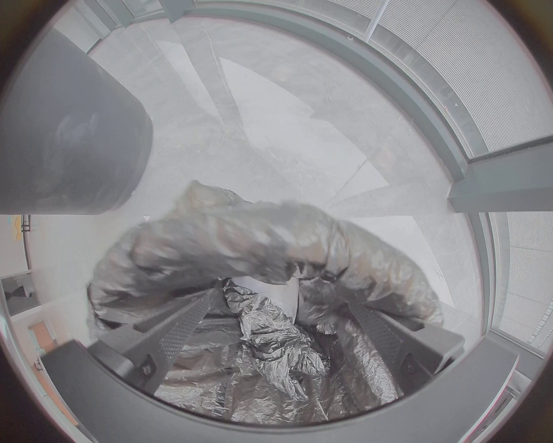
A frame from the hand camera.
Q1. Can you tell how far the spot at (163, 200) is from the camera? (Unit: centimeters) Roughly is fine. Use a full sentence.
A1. Judging by eye, the spot at (163, 200) is 27 cm from the camera.

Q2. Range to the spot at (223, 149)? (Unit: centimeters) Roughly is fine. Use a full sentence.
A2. Looking through the camera, the spot at (223, 149) is about 27 cm away.

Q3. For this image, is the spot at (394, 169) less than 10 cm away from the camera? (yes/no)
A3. no

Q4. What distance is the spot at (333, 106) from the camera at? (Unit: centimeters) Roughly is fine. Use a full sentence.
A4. The spot at (333, 106) has a depth from the camera of 27 cm.

